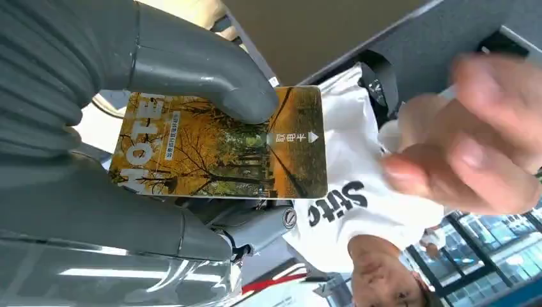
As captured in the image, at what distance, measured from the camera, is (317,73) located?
0.198 metres

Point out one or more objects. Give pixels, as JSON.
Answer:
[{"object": "card", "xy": [220, 144]}]

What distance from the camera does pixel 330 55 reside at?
0.200 metres

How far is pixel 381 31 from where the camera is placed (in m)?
0.189

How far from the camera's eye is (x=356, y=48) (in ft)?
0.631

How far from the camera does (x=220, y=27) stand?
416 millimetres

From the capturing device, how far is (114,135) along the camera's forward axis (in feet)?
1.589
